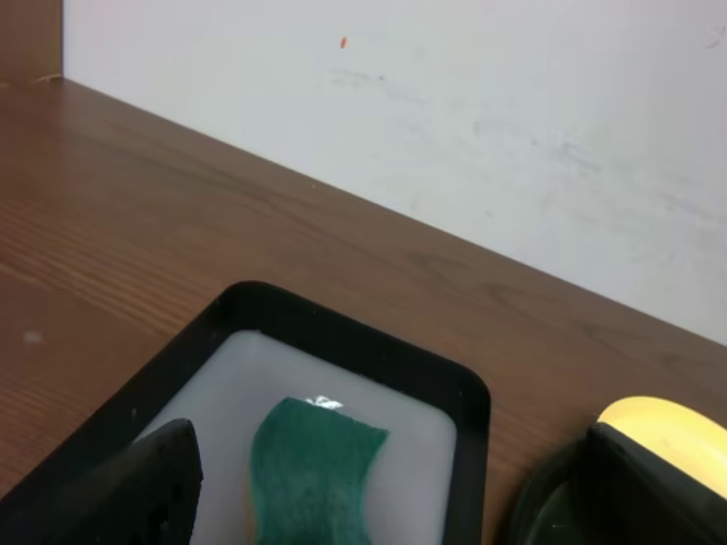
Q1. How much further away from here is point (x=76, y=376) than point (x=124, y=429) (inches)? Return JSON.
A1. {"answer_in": 1.6}

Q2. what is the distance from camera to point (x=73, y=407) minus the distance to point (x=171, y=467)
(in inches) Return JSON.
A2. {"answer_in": 7.3}

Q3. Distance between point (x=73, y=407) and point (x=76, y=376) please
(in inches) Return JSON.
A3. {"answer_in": 0.9}

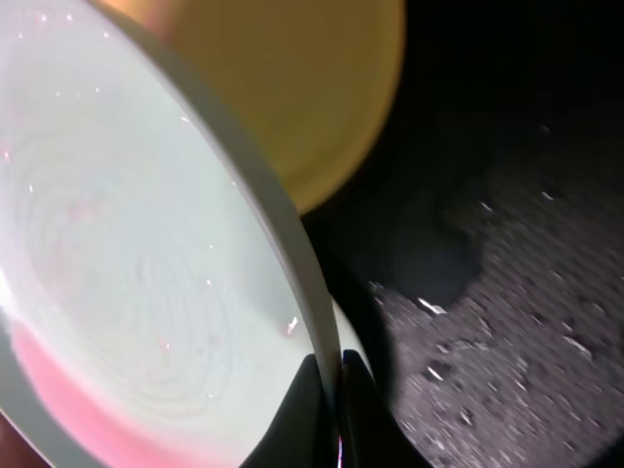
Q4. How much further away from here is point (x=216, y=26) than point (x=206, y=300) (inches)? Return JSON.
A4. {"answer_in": 3.6}

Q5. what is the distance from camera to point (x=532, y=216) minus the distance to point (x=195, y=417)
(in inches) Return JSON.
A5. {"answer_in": 1.3}

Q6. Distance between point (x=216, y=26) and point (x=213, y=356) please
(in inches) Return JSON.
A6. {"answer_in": 6.6}

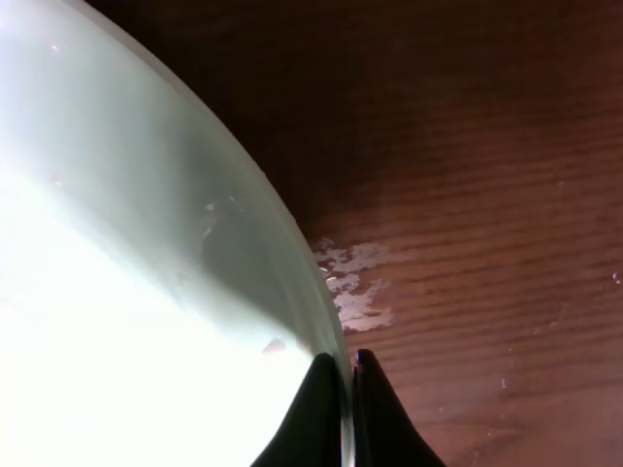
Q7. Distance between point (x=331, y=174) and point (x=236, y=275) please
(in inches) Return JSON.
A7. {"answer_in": 1.5}

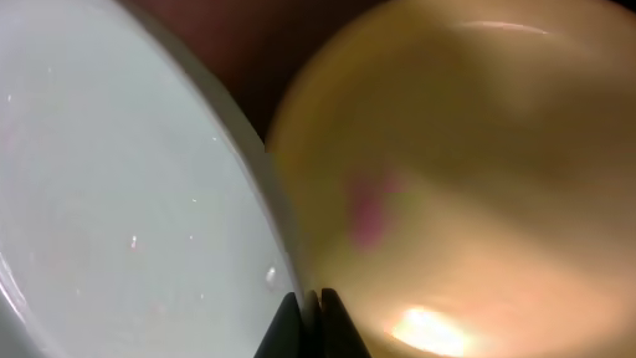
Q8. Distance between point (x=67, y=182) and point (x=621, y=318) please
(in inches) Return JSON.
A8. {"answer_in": 8.3}

